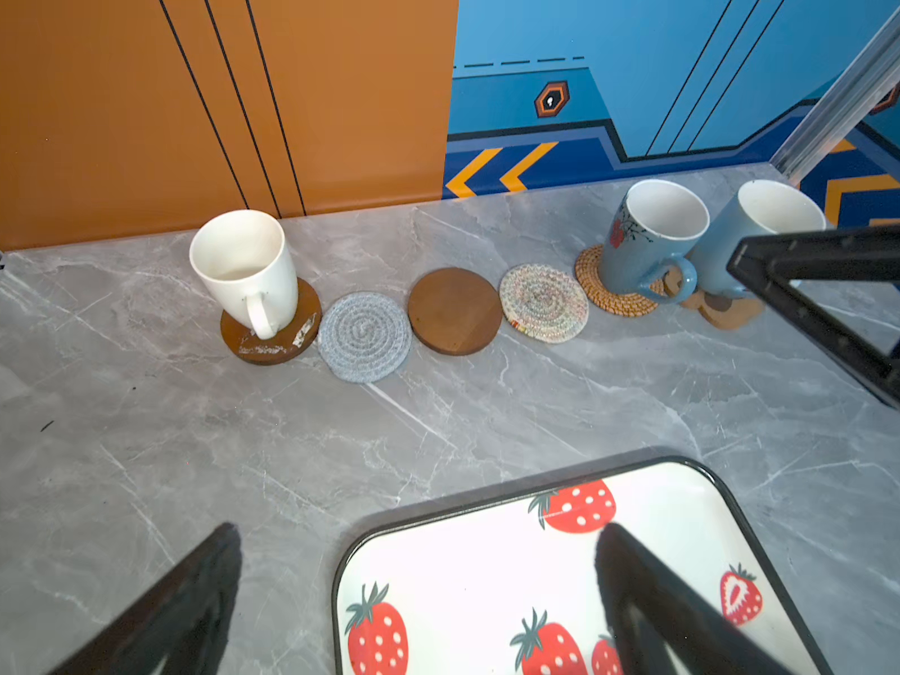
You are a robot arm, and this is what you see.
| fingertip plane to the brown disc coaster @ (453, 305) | 34.2 centimetres |
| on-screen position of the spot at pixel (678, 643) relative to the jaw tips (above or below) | Below |
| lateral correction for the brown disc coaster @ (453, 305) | Right |
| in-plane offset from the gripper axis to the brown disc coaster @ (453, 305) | Right: 4.4 centimetres, then down: 8.4 centimetres |
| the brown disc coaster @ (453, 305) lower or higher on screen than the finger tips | Higher |
